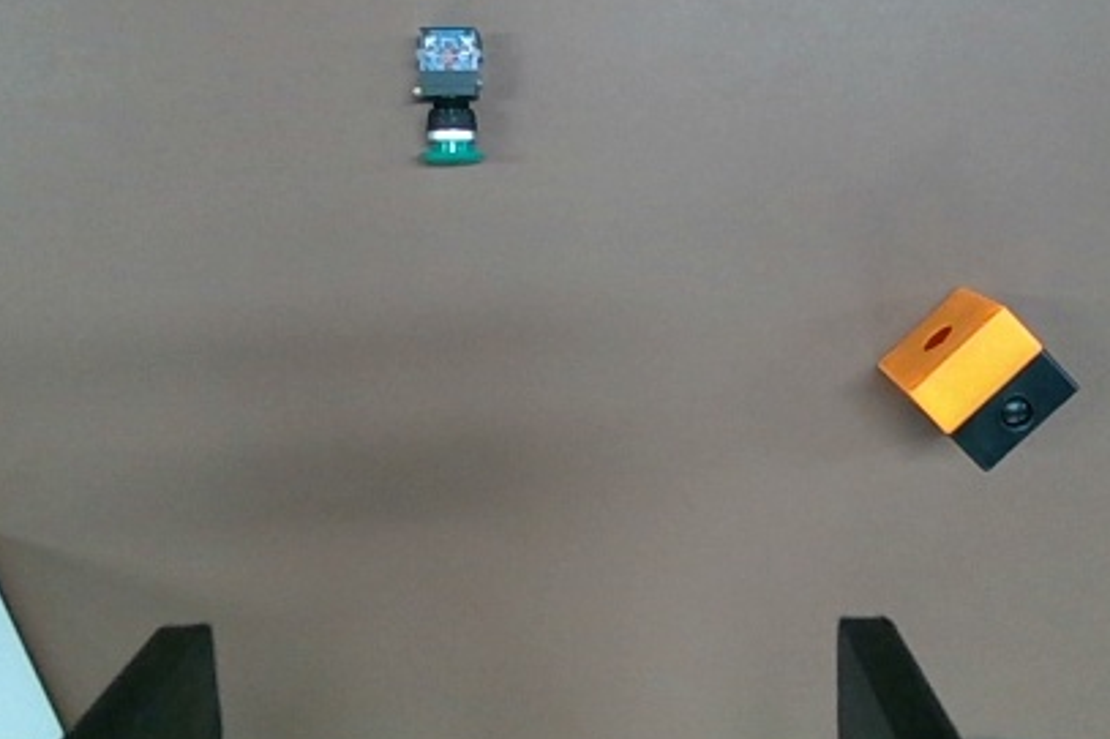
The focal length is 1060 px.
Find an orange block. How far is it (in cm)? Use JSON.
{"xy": [969, 344], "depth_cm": 58.1}
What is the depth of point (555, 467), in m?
0.669
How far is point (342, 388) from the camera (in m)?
0.663
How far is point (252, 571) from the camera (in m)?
0.678
